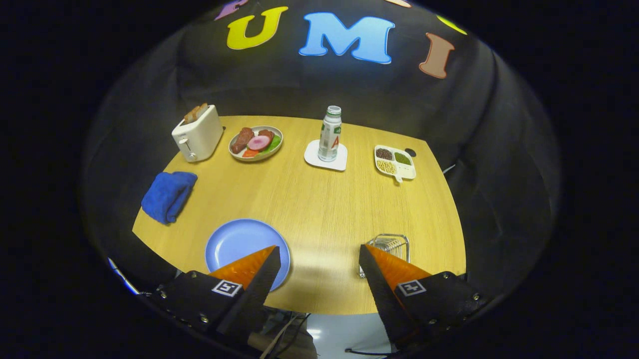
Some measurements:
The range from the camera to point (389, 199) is 0.452 meters.
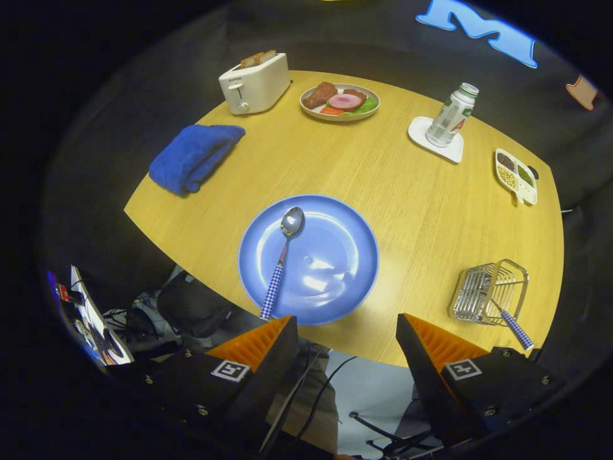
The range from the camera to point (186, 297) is 0.628 meters.
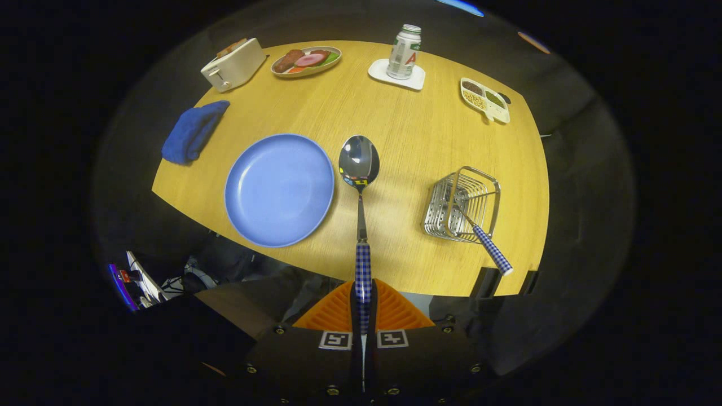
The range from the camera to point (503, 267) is 0.142 meters.
